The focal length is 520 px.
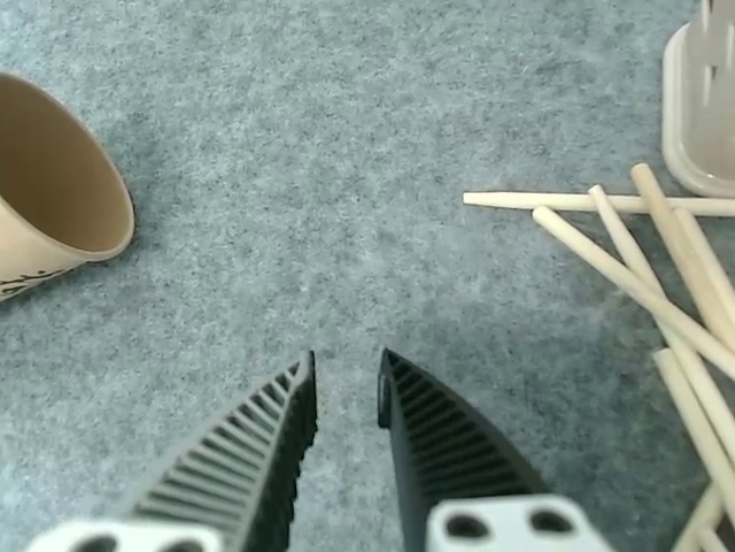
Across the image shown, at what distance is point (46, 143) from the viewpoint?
19.9cm

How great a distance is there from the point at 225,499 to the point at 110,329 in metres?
0.139

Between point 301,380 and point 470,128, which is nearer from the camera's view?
point 301,380

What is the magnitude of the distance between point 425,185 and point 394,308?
46mm

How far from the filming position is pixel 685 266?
0.476 ft

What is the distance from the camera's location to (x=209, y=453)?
3.54 inches

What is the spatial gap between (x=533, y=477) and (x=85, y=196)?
0.191m

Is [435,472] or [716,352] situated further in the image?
[716,352]

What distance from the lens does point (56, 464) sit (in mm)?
188

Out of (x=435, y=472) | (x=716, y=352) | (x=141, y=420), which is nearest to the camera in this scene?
(x=435, y=472)

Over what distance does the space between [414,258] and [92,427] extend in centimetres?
13.1

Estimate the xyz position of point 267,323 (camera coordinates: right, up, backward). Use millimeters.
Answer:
(-32, -17, -184)

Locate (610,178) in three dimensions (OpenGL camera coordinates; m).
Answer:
(0.084, 0.032, -0.173)

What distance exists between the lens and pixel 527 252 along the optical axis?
17.0cm

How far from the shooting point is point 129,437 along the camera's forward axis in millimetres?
185

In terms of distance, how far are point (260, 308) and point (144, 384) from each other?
1.99 inches

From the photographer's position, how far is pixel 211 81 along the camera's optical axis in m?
0.219

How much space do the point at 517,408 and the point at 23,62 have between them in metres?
0.257

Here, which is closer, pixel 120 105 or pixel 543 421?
pixel 543 421

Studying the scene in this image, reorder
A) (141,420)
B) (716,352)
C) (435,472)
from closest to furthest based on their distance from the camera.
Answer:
(435,472), (716,352), (141,420)

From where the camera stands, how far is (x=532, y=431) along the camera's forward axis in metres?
0.157

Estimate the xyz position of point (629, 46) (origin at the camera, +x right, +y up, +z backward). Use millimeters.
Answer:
(97, 81, -186)

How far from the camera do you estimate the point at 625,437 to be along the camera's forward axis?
15.3cm
